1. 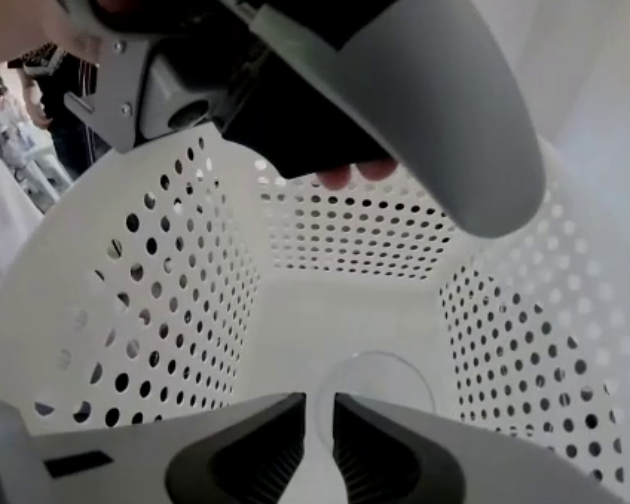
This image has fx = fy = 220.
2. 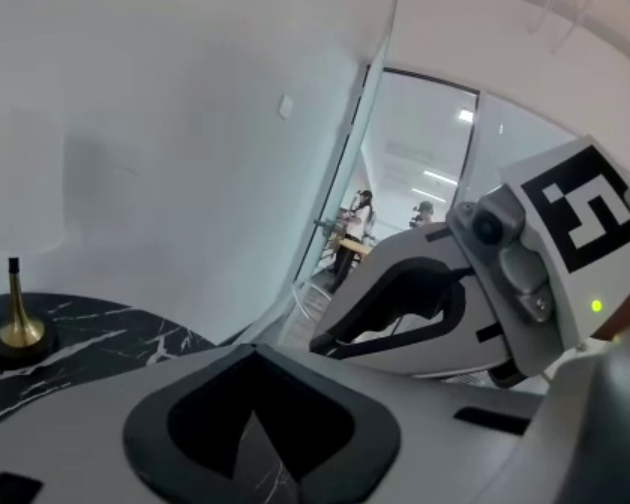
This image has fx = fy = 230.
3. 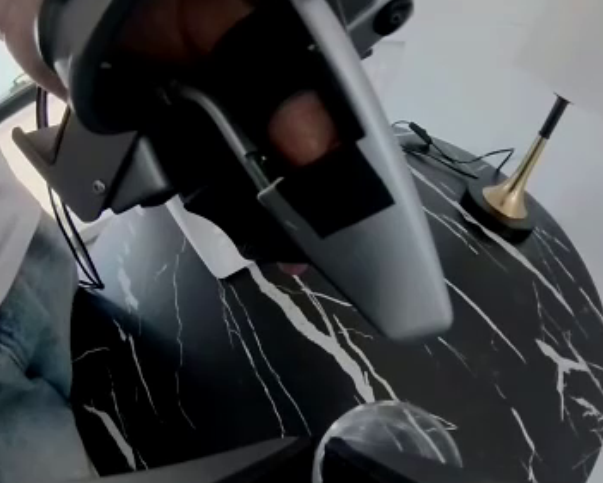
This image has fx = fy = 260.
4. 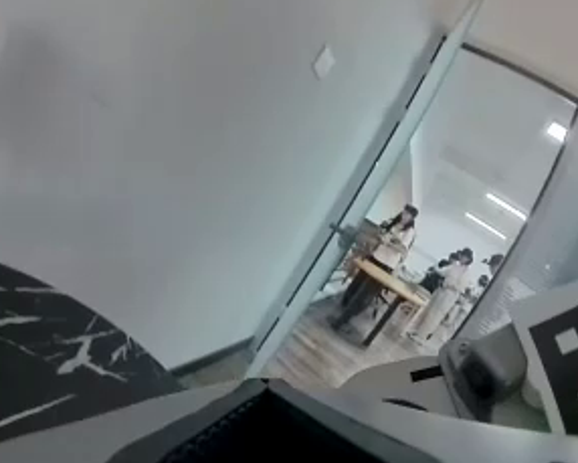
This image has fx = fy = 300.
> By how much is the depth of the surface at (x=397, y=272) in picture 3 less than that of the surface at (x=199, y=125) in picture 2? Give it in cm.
45.3 cm.
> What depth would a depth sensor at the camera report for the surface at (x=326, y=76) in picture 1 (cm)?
4.7 cm.
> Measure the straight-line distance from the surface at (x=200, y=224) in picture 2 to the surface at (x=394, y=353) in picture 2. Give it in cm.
73.3 cm.
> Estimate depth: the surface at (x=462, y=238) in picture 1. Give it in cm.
21.1 cm.
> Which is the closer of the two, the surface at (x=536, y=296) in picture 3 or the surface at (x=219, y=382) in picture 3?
The surface at (x=219, y=382) in picture 3.
